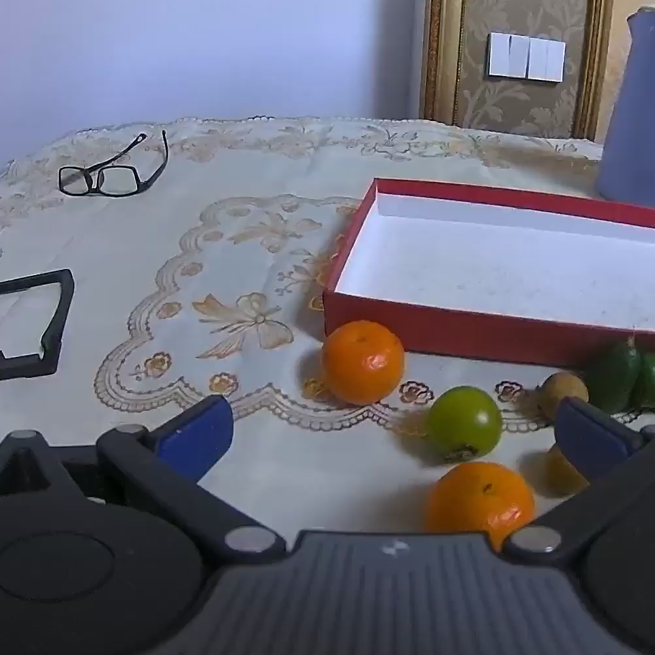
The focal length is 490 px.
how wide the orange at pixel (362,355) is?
0.041 m

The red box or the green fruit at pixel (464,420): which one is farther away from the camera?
the red box

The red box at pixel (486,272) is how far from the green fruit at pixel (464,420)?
0.168 m

